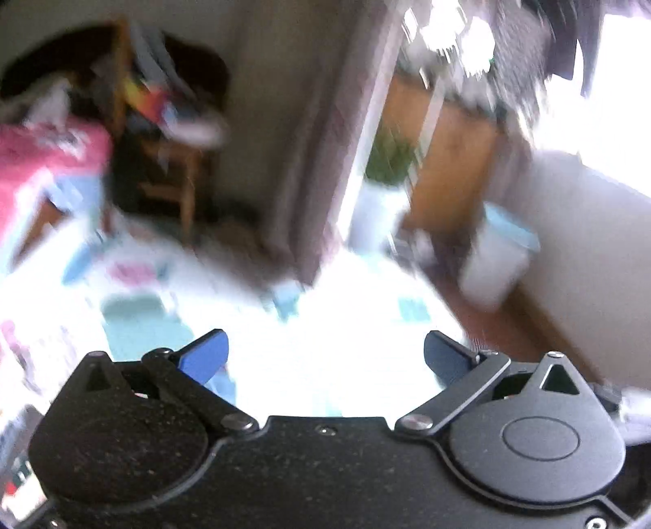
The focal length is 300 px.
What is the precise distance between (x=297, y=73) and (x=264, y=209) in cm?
67.9

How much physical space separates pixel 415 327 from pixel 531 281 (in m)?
0.98

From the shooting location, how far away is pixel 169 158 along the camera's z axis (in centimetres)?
94.7

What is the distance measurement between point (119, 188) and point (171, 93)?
16.62 inches

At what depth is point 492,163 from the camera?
1.71 m

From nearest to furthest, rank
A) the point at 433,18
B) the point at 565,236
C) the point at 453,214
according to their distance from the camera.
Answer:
the point at 433,18
the point at 565,236
the point at 453,214

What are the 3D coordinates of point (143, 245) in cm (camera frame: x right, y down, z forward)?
(-75.1, -7.5, 106.8)

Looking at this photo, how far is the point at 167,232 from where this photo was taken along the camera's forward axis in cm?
120.9

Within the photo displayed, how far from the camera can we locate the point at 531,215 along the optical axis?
155.8cm

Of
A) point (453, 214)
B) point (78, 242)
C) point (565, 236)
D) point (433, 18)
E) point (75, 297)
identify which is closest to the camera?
point (75, 297)

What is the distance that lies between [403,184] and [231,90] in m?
0.99

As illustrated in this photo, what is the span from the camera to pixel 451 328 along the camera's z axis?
118.3cm

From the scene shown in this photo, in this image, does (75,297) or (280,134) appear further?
(280,134)

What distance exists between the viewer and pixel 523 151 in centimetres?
155.8

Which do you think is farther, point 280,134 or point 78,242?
point 280,134

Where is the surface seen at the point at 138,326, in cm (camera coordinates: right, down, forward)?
(-54.4, 17.8, 73.6)

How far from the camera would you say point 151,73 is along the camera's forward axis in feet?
2.80

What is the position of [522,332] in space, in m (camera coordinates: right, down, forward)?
(1.013, 0.356, 1.320)

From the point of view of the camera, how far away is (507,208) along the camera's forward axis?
5.500 feet

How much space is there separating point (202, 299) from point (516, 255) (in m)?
1.41

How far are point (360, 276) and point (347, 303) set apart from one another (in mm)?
241

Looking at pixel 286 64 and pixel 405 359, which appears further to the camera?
pixel 286 64

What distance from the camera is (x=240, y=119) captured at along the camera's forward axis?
4.247 ft
